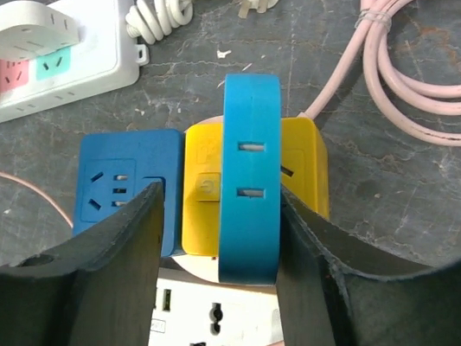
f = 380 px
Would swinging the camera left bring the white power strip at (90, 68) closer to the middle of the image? yes
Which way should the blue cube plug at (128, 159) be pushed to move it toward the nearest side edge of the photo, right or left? left
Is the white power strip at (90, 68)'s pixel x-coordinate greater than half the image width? no
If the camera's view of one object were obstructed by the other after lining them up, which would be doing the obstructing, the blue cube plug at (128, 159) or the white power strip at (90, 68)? the blue cube plug
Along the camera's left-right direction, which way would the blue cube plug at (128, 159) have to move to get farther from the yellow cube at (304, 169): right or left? left
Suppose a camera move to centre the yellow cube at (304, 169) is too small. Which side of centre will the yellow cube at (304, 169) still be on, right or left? right
